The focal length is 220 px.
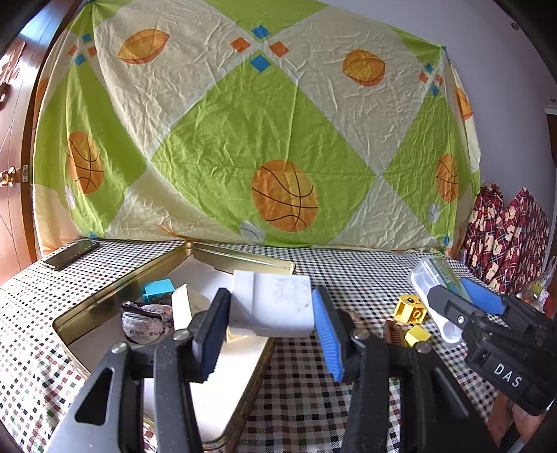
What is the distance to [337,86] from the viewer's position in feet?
1.40

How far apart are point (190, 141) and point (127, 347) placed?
1.417 ft

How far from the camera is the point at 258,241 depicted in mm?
517

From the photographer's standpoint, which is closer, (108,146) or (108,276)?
(108,276)

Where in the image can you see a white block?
(277, 300)

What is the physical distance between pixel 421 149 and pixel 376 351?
64.3 centimetres

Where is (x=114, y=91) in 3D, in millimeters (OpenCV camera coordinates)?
(-382, -329, 326)

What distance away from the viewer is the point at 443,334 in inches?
4.45

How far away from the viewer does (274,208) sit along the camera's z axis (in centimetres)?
47.3

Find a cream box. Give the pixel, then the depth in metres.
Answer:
(186,308), 0.195 metres

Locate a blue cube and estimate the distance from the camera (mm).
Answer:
(158, 289), 230 mm

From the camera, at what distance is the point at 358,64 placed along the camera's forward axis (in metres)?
0.42

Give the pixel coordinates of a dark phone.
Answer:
[70,254]

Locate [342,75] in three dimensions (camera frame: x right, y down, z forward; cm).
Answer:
(15.9, -37.1, 42.0)

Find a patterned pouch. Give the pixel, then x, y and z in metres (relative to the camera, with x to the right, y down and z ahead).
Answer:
(146, 320), at (-0.132, 0.093, 0.173)

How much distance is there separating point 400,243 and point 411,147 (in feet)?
0.92

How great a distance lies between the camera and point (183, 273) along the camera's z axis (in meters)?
0.32

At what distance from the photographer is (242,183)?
44.9 cm

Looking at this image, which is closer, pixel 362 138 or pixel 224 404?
pixel 224 404

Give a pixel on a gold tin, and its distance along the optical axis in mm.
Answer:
(100, 308), 173 mm

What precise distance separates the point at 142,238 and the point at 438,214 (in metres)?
0.85

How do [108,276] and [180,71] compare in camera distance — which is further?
[180,71]

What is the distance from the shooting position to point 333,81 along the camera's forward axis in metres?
0.42
